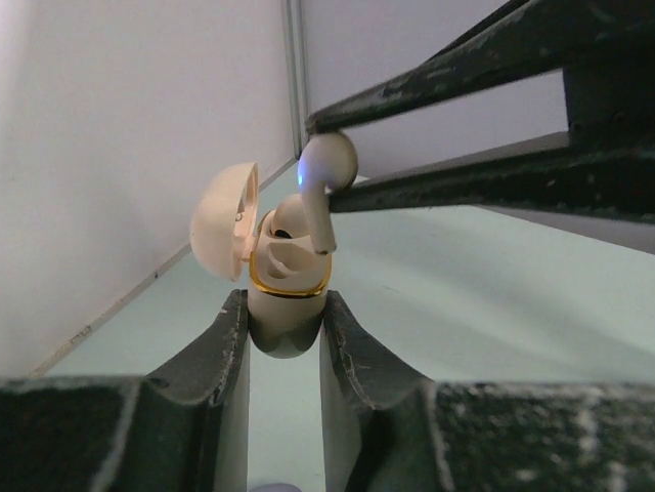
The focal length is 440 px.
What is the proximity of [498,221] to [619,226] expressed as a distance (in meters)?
0.176

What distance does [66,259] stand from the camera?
54.4cm

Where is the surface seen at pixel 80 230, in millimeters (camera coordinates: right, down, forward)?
(-321, -21, 549)

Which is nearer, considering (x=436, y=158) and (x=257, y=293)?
(x=257, y=293)

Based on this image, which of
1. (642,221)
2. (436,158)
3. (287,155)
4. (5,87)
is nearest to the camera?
(642,221)

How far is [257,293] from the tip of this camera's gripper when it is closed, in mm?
31

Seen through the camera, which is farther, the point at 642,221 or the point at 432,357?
the point at 432,357

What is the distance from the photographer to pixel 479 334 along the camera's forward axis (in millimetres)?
565

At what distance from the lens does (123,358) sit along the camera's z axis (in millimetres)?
550

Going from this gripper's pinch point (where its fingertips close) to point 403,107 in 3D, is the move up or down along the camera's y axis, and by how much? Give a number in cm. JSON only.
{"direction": "up", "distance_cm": 5.1}

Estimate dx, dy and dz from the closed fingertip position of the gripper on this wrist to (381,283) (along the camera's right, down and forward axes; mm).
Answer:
(88, 34, 489)

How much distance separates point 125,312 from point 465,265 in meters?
0.497

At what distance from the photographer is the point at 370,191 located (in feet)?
0.365

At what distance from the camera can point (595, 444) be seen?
3.3cm

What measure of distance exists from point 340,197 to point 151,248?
614mm

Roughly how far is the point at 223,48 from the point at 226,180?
634mm

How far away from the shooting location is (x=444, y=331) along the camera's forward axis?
0.570 meters

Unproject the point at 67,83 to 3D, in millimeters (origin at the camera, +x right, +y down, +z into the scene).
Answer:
(-298, -186, 481)

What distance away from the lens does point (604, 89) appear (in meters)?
0.120

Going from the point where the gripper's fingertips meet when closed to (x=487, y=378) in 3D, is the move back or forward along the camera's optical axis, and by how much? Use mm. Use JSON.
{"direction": "forward", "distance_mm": 369}

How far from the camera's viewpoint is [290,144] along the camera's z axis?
0.908 m

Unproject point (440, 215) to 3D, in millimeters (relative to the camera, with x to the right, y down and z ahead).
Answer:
(188, -51, 751)

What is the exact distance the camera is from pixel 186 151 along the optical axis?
669 mm

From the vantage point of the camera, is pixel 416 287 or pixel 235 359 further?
pixel 416 287

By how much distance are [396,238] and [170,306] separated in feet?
1.185

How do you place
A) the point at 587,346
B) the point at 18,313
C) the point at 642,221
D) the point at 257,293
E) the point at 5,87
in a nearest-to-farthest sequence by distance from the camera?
the point at 642,221
the point at 257,293
the point at 5,87
the point at 18,313
the point at 587,346

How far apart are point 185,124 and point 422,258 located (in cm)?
41.1
